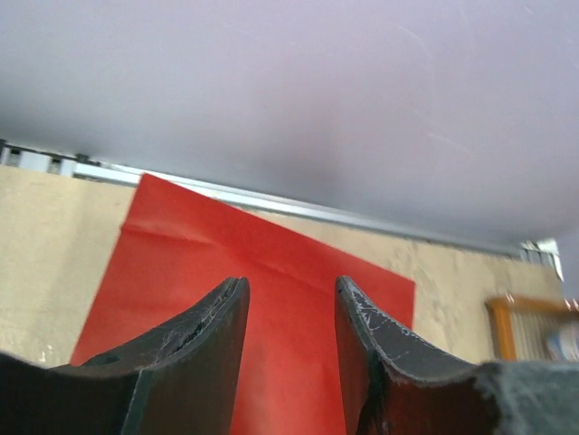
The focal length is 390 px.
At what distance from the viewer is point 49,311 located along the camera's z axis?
0.29 meters

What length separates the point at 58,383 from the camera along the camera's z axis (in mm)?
42

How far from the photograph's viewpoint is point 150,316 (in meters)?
0.31

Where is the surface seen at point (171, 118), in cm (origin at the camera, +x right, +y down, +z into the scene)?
(-9.9, -8.3, 33.3)

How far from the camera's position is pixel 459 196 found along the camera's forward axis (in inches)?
17.65

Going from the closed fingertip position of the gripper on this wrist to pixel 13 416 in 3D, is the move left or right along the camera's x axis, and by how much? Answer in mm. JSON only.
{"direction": "left", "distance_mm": 26}

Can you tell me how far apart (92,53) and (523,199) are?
18.38 inches

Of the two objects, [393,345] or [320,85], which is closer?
[393,345]

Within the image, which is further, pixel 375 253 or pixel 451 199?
pixel 451 199

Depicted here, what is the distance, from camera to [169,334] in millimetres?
89

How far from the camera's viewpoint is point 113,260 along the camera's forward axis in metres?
0.32

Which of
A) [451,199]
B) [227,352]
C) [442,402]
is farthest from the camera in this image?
[451,199]

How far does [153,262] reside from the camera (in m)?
0.33

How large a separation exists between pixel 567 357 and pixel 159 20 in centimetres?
53.3

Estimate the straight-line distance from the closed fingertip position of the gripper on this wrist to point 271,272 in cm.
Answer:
20.4

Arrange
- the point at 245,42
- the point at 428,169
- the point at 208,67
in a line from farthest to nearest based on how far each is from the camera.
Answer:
1. the point at 428,169
2. the point at 208,67
3. the point at 245,42

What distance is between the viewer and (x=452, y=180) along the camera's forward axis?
41.7 cm

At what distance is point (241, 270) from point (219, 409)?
245 millimetres

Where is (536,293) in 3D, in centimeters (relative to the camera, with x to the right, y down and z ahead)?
(34.1, 10.4, 51.4)

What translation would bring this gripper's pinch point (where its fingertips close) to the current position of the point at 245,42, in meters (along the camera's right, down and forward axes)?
(-0.029, -0.141, 0.110)

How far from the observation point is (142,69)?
0.28 metres

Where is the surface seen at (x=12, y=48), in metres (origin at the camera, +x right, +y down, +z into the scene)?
(-0.187, -0.114, 0.271)

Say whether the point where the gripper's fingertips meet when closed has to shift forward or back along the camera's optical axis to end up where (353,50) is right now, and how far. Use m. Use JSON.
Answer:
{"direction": "forward", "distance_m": 0.112}

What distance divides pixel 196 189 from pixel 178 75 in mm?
127

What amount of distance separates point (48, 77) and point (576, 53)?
14.66 inches

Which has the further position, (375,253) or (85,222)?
(375,253)

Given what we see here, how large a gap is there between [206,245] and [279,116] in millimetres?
128
